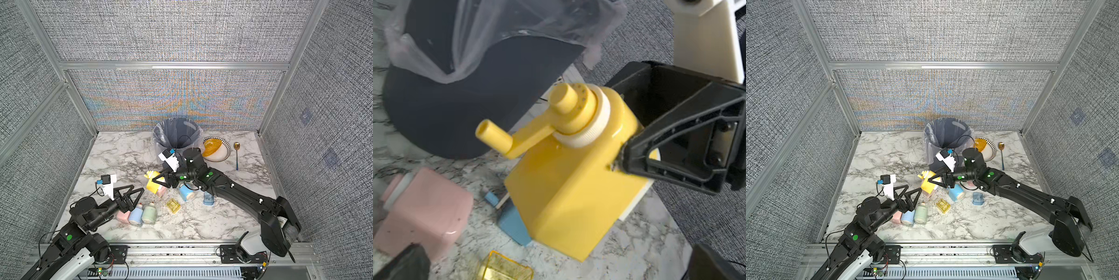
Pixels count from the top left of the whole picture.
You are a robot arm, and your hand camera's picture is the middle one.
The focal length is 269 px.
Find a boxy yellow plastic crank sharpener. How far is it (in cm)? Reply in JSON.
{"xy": [568, 192], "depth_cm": 14.1}
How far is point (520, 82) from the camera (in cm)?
30.1
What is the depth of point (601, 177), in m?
0.142
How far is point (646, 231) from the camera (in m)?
0.568
